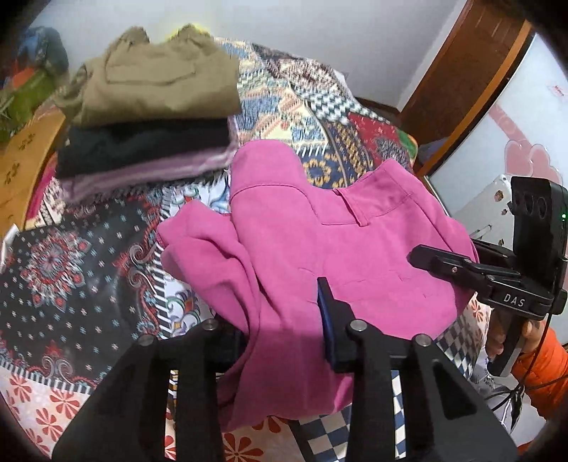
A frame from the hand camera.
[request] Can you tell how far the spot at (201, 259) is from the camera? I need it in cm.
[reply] 7.9
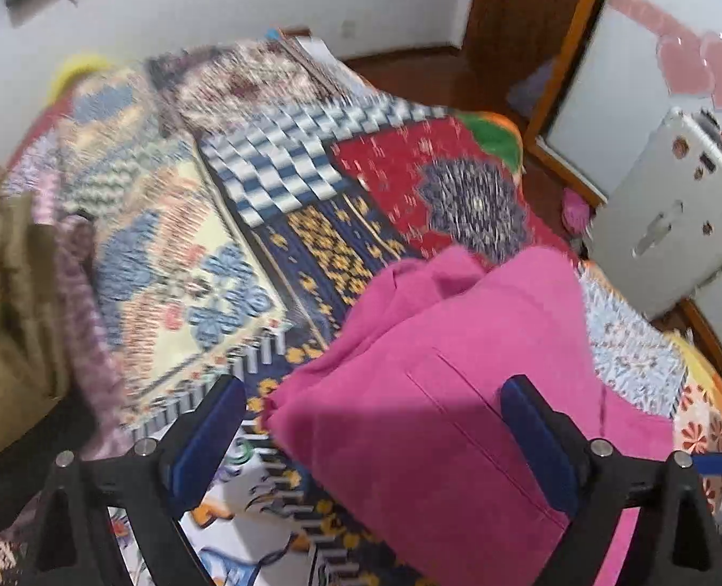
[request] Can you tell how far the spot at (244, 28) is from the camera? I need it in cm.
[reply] 98.4
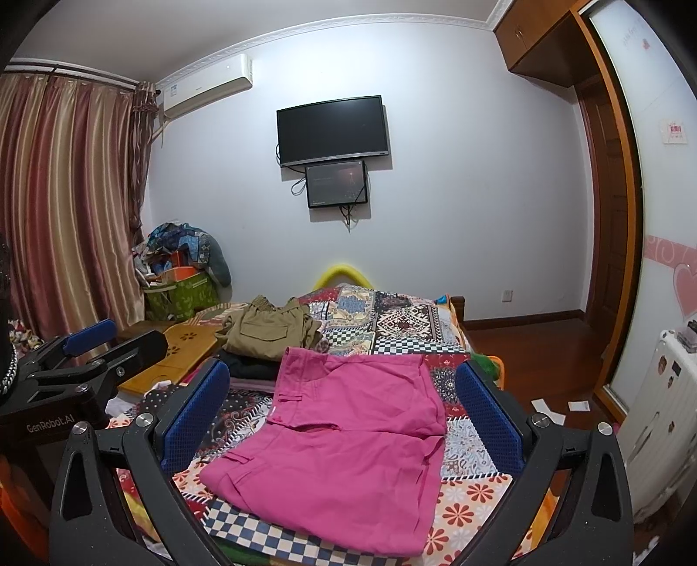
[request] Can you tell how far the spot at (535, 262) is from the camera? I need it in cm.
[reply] 165.8
